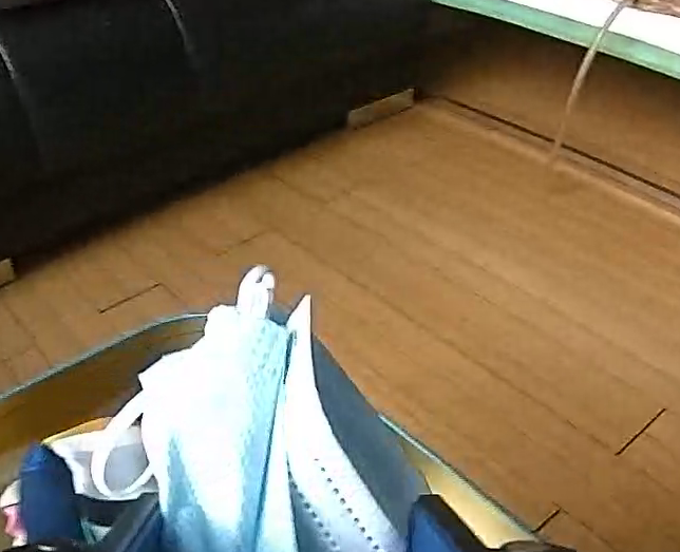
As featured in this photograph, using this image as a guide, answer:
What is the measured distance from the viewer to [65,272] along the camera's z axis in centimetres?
101.7

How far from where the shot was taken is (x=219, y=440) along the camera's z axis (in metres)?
0.138

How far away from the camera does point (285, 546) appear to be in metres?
0.128

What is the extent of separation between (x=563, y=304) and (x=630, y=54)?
0.375 m

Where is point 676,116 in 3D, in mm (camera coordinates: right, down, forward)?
(600, -288, 1301)

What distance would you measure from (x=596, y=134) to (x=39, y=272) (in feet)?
2.930

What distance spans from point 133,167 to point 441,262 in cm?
43.3

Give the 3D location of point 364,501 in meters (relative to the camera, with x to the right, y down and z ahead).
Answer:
(0.004, 0.038, 0.130)

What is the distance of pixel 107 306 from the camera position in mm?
955

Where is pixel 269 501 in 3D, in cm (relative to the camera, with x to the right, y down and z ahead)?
(-1.2, 3.9, 13.3)

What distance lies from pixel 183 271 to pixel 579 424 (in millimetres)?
529

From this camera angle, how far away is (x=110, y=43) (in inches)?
36.41

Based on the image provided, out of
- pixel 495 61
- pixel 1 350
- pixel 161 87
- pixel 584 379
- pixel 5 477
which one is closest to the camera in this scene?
pixel 5 477

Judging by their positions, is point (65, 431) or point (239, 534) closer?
point (239, 534)

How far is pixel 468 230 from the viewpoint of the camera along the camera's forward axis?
1.048 meters

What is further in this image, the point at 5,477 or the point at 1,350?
the point at 1,350

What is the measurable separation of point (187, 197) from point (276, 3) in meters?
0.314

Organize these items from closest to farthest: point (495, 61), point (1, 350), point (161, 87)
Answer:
point (1, 350) → point (161, 87) → point (495, 61)

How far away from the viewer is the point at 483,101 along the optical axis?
1381 millimetres

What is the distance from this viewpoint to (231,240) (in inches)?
41.75

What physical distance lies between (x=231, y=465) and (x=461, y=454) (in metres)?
0.630

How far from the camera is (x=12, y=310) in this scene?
959 mm

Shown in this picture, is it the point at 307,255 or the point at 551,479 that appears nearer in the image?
the point at 551,479
